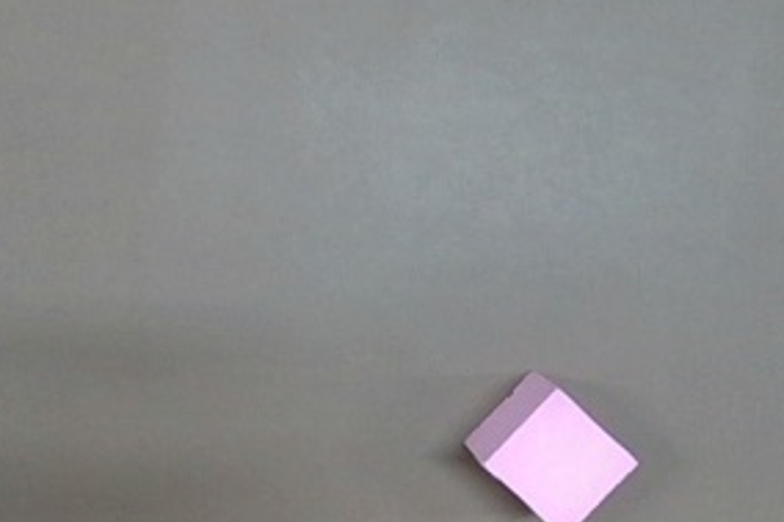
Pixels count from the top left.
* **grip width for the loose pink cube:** 3in
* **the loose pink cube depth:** 23in
